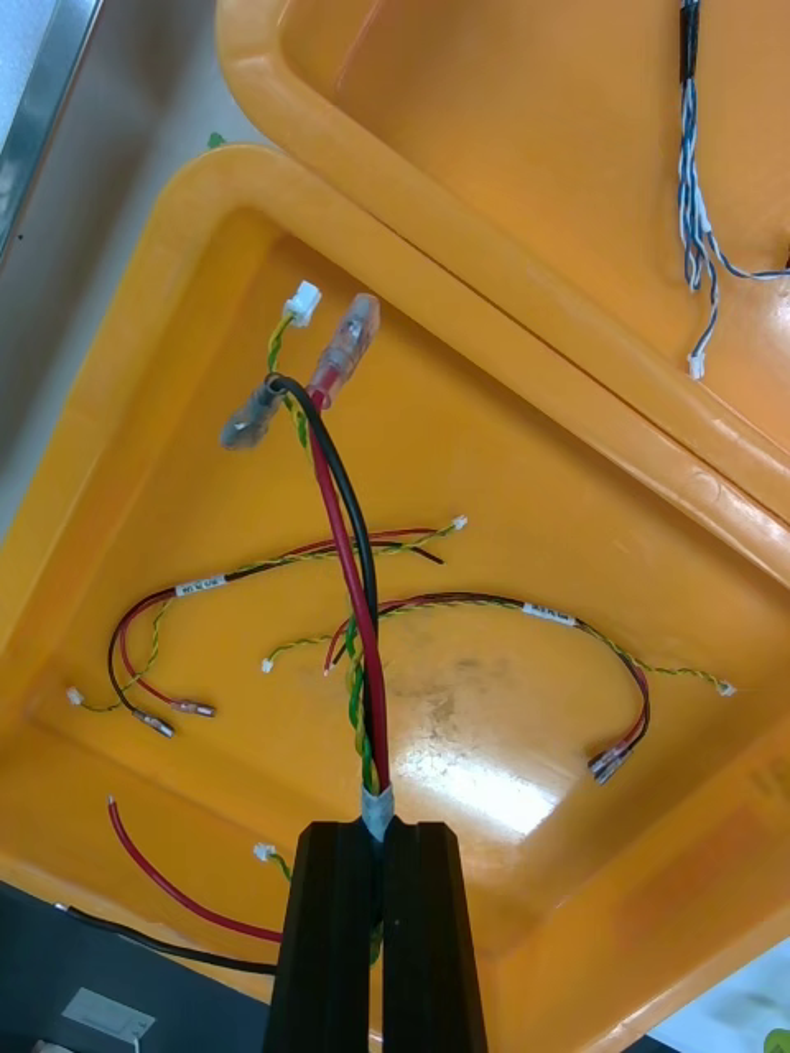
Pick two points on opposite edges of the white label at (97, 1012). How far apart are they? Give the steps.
Real span ≈ 20.6 cm
Opposite edges: (71, 1001), (145, 1032)
Span in pixels = √((145 - 71)² + (1032 - 1001)²) = 80 px
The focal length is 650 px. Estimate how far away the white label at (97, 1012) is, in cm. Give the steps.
Depth = focal length × real span / span in pixels = 650 × 20.6 / 80 = 167.4 cm
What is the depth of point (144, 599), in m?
0.289
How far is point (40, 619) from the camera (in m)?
0.262
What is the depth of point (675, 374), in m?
0.179
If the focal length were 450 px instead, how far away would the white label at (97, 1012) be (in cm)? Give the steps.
Depth = focal length × real span / span in pixels = 450 × 20.6 / 80 = 115.9 cm
